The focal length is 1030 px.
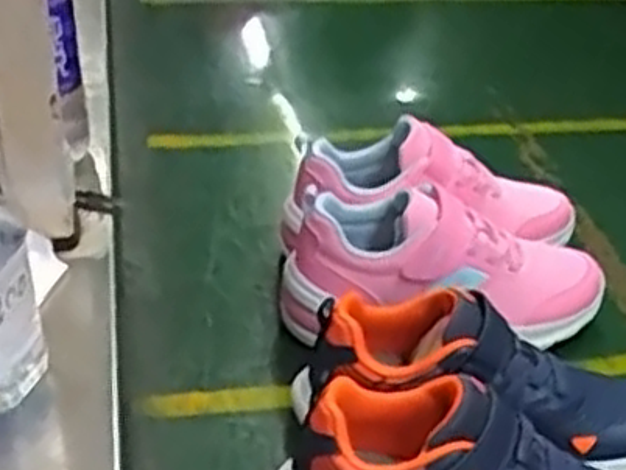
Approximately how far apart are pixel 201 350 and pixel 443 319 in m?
0.183

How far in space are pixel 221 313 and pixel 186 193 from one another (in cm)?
17.6

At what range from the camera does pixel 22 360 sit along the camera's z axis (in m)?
0.605

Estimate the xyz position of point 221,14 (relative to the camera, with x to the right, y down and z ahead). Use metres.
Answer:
(-0.110, -0.267, 1.300)

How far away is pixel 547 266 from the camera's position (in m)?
0.711

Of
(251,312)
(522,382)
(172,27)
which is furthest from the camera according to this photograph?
(172,27)

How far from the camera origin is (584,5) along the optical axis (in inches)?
45.66

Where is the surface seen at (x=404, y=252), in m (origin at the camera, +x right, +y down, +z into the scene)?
(0.061, 0.012, 0.681)

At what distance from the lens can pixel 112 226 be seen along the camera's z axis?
0.798 meters

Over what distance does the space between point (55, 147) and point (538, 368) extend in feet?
1.162

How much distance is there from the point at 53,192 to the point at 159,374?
6.03 inches

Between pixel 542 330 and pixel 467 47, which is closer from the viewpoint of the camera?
pixel 542 330

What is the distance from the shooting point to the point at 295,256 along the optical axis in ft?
2.323

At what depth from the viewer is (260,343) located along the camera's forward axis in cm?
71.9

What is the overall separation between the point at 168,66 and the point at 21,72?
54.9 cm

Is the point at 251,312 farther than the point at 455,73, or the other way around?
the point at 455,73

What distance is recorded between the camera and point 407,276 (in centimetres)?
68.1

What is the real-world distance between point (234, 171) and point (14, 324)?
1.143 ft

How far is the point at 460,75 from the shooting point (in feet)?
4.245

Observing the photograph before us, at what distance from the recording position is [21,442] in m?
0.640

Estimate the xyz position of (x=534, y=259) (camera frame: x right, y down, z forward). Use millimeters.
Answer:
(157, 17, 718)

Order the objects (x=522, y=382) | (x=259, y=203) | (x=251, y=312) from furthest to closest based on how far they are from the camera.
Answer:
1. (x=259, y=203)
2. (x=251, y=312)
3. (x=522, y=382)
